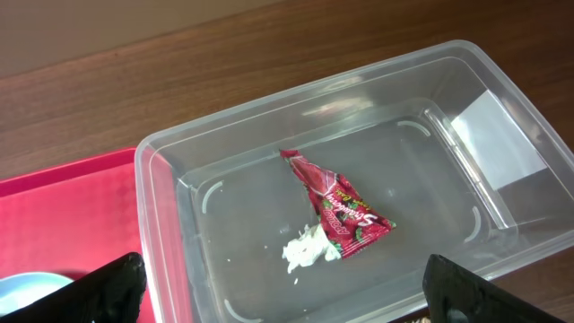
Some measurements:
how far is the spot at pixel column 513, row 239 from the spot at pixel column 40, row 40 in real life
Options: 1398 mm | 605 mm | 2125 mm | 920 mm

605 mm

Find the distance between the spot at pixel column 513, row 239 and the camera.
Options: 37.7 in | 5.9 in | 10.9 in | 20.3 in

10.9 in

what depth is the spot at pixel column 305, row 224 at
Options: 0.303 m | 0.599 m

0.303 m

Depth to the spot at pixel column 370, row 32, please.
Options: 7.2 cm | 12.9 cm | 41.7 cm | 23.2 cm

41.7 cm

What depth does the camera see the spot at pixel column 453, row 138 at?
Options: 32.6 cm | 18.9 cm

32.6 cm

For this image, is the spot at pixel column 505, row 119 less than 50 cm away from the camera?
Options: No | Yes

Yes

